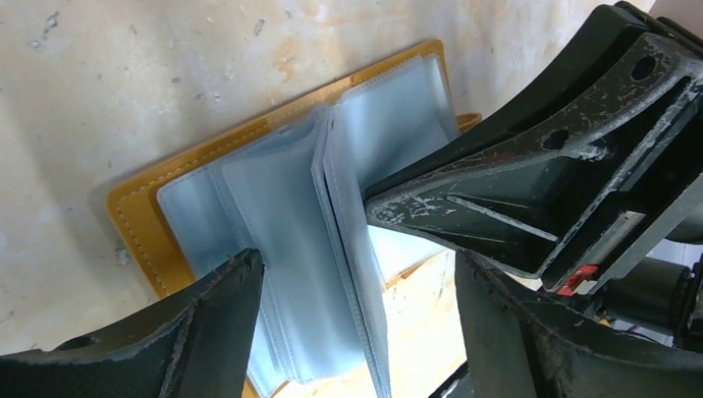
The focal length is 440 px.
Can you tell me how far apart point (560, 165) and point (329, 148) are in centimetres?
8.9

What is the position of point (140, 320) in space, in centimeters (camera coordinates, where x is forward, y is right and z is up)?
(8.7, -4.2, -2.4)

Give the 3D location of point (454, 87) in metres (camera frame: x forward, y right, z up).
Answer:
(0.227, 0.053, 0.058)

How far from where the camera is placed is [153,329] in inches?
3.24

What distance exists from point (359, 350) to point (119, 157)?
4.49 inches

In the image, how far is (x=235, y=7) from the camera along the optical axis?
0.145m

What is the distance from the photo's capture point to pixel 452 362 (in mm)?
276

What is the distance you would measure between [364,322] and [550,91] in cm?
11.2

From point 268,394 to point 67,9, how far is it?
15.0 cm

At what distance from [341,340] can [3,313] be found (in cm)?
11.0

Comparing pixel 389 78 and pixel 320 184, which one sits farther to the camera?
pixel 389 78

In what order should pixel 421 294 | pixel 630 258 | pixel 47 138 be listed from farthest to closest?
pixel 421 294 → pixel 630 258 → pixel 47 138

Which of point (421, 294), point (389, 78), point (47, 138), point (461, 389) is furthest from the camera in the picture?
point (461, 389)

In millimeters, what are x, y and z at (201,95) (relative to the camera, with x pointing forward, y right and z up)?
(143, -48, 33)

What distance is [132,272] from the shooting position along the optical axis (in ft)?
0.455

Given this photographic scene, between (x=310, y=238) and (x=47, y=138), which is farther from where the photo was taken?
(x=310, y=238)

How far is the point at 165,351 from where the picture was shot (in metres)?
0.076

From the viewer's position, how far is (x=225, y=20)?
14.4 cm

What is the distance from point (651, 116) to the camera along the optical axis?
0.139 metres

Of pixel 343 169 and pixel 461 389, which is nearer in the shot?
pixel 343 169

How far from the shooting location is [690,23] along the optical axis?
15.3 cm

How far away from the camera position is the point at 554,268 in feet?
0.588

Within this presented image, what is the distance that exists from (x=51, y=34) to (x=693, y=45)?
187mm
